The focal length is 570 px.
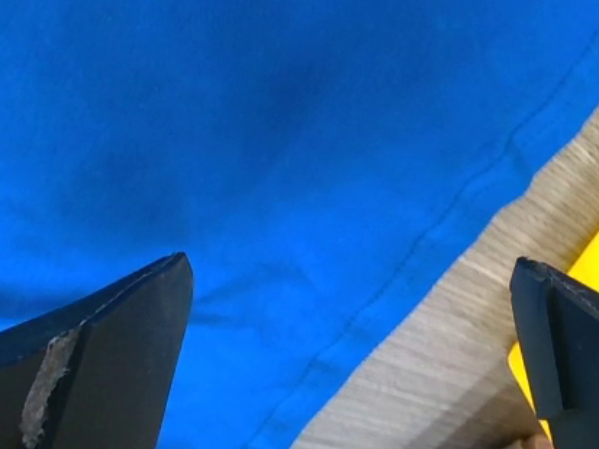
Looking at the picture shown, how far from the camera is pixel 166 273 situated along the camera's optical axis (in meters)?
0.13

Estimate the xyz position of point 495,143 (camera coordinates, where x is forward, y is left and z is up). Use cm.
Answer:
(16.9, -6.0, 2.5)

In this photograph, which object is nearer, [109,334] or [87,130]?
[109,334]

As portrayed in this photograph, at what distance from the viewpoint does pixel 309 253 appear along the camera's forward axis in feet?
0.59

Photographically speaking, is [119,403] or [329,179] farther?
[329,179]

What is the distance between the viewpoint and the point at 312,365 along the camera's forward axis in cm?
20.9

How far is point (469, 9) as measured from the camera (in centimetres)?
14.3

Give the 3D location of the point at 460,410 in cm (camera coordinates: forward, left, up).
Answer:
(25.4, -7.3, -8.4)

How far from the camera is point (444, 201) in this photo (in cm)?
17.8

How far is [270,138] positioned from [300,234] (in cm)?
3.4

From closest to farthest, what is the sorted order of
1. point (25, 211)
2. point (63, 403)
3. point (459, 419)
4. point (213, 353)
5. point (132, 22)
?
point (63, 403) → point (132, 22) → point (25, 211) → point (213, 353) → point (459, 419)

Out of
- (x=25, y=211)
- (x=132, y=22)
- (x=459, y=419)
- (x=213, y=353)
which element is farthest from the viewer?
(x=459, y=419)

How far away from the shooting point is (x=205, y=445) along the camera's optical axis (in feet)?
0.72

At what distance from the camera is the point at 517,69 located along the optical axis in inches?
6.13

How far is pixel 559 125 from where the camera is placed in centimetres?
16.8

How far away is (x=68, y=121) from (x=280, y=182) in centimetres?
5.6

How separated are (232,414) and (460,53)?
0.491ft

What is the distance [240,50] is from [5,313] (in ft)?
0.33

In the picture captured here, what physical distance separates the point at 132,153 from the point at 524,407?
21.7 centimetres

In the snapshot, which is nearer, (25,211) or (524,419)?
(25,211)

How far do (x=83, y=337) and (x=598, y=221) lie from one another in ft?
0.60

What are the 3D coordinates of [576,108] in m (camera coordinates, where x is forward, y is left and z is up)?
(0.165, -0.085, 0.036)

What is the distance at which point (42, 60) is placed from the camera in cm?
13.2
